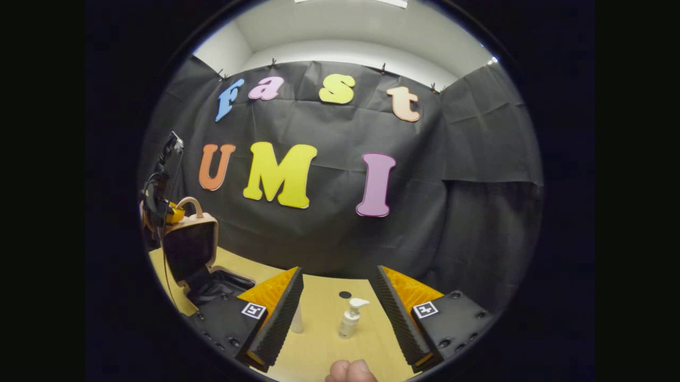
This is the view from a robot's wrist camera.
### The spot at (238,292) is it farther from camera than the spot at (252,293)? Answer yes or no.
Yes

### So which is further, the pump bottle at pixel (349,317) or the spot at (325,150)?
The spot at (325,150)

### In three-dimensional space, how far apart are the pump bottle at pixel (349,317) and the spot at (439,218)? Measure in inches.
30.5 inches

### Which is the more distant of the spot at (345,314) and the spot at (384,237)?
The spot at (384,237)

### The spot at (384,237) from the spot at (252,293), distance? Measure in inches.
30.2 inches

